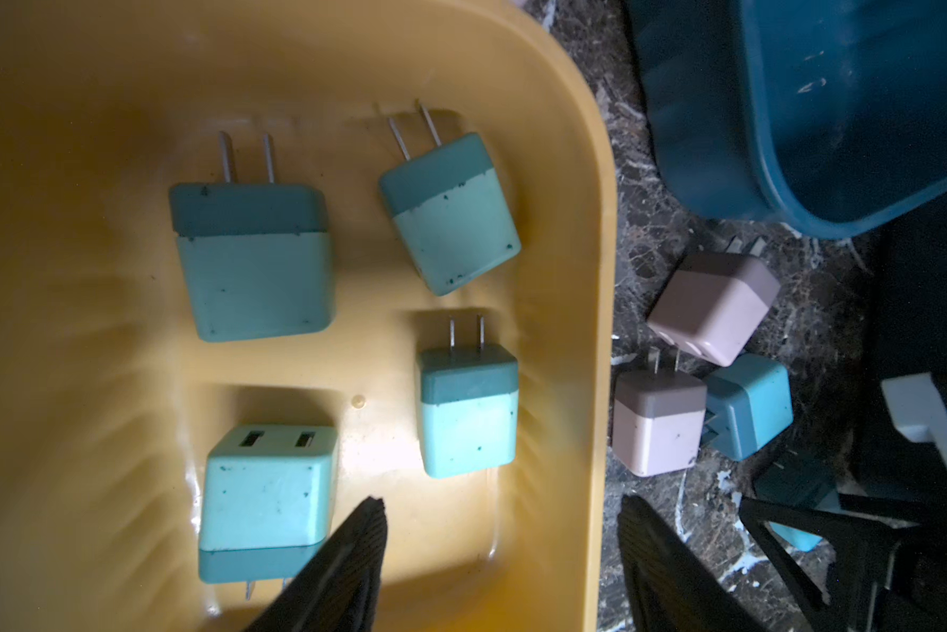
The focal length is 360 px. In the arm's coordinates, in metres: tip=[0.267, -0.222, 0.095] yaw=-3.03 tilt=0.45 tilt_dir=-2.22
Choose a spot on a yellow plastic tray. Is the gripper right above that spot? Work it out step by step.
Yellow plastic tray: at (121, 80)
Spot straight below the gripper: (459, 427)
Error right in the picture ≈ -0.096 m
Error up in the picture ≈ 0.112 m
Picture right, in the arm's axes = (cos(yaw), sin(yaw)) = (cos(-3.03), sin(-3.03)) = (-0.994, -0.111)
Picture up, in the arm's axes = (-sin(yaw), cos(yaw)) = (0.111, -0.994)
Move = error right * picture right + error up * picture up = -0.096 * (-0.994, -0.111) + 0.112 * (0.111, -0.994) = (0.108, -0.101) m
Goal = tip + move = (0.267, -0.222) + (0.108, -0.101) = (0.375, -0.323) m
Distance to move = sqrt(0.108^2 + (-0.101)^2) = 0.148 m
Lined up (within 0.02 m)? 0.148 >= 0.02, so no
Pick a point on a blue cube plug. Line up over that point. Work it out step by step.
Blue cube plug: at (252, 231)
Spot straight below the gripper: (459, 427)
Error right in the picture ≈ -0.065 m
Error up in the picture ≈ 0.072 m
Picture right, in the arm's axes = (cos(yaw), sin(yaw)) = (cos(-3.03), sin(-3.03)) = (-0.994, -0.111)
Picture up, in the arm's axes = (-sin(yaw), cos(yaw)) = (0.111, -0.994)
Move = error right * picture right + error up * picture up = -0.065 * (-0.994, -0.111) + 0.072 * (0.111, -0.994) = (0.073, -0.064) m
Goal = tip + move = (0.267, -0.222) + (0.073, -0.064) = (0.340, -0.286) m
Distance to move = sqrt(0.073^2 + (-0.064)^2) = 0.097 m
Lined up already (within 0.02 m)? 0.097 >= 0.02, so no
